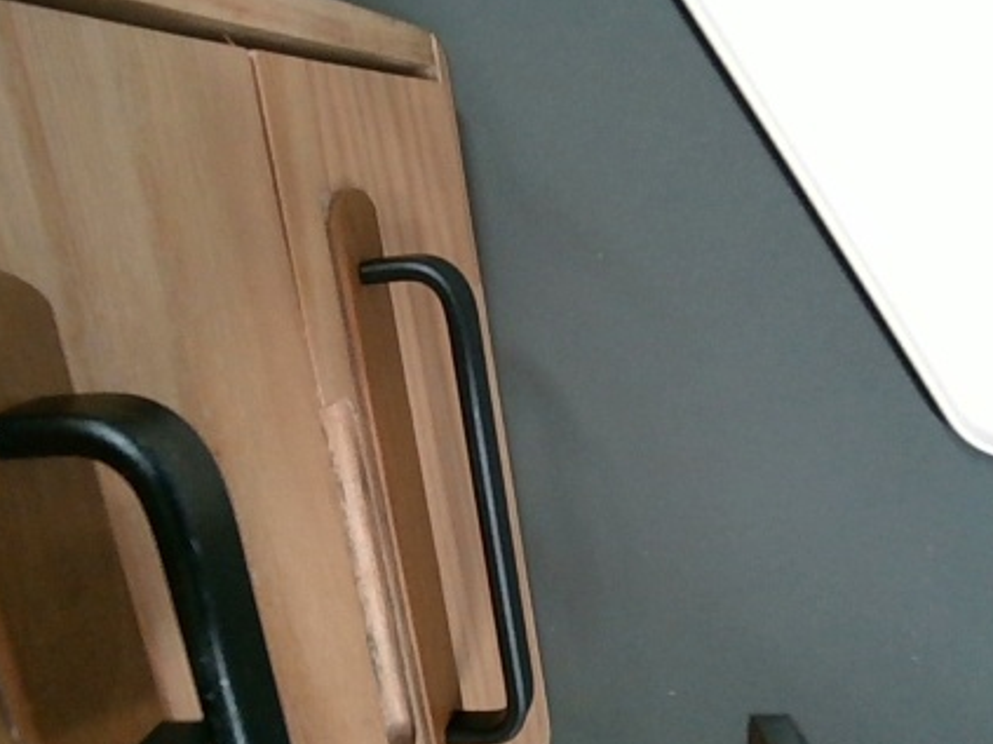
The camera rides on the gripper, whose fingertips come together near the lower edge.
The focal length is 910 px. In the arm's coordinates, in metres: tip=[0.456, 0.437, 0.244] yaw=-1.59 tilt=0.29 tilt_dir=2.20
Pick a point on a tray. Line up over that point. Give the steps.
Tray: at (989, 118)
Going straight down, the gripper lands at: (642, 369)
Error right in the image ≈ 0.130 m
Error up in the image ≈ 0.103 m
Image right, in the arm's axes = (cos(yaw), sin(yaw)) = (cos(-1.59), sin(-1.59)) = (-0.019, -1.000)
Image up, in the arm's axes = (-sin(yaw), cos(yaw)) = (1.000, -0.019)
Move = error right * image right + error up * image up = 0.130 * (-0.019, -1.000) + 0.103 * (1.000, -0.019) = (0.101, -0.132) m
Target = tip + move = (0.456, 0.437) + (0.101, -0.132) = (0.557, 0.305) m
Length of the move = sqrt(0.101^2 + (-0.132)^2) = 0.166 m
Already lined up (within 0.02 m)? 0.166 >= 0.02, so no
